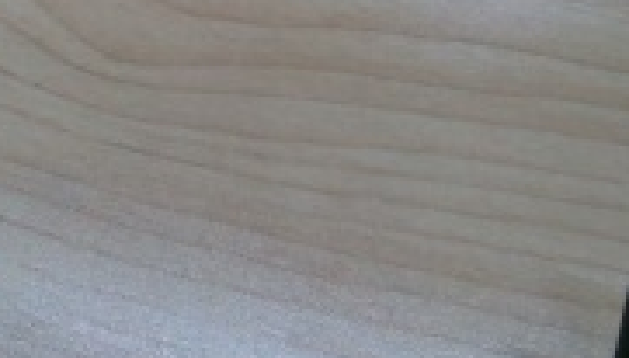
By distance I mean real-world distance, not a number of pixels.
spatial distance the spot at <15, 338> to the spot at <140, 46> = 0.056 m
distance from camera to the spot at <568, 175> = 0.126 m
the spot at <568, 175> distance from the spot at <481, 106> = 0.018 m
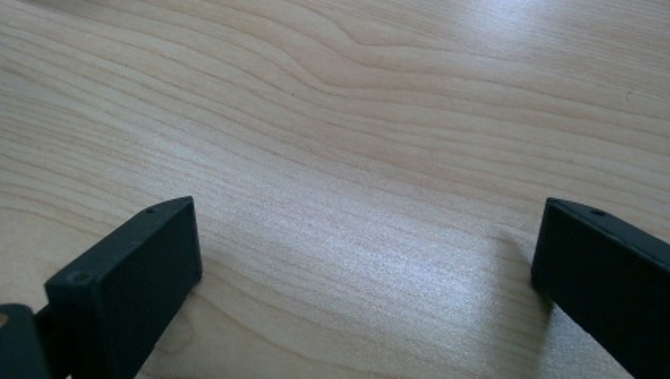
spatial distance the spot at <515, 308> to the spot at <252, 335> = 0.070 m
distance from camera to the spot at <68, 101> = 0.124 m
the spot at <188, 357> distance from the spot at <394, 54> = 0.123 m
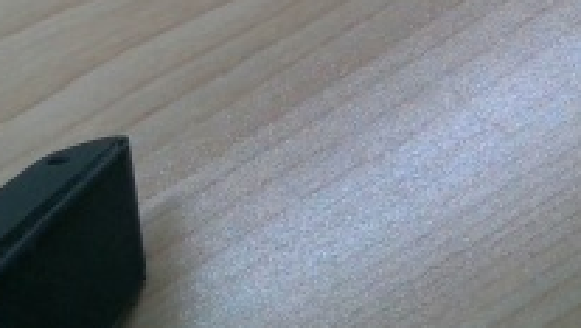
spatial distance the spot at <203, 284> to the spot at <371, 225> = 0.029 m
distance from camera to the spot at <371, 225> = 0.102 m
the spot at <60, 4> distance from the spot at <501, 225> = 0.097 m
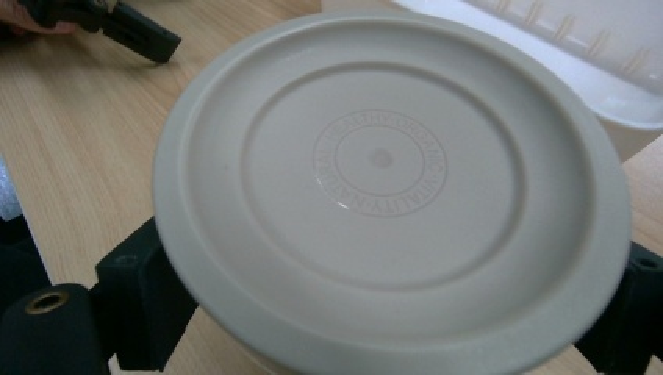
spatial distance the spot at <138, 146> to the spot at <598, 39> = 0.305 m
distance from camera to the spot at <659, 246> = 0.157 m
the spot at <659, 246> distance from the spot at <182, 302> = 0.203 m
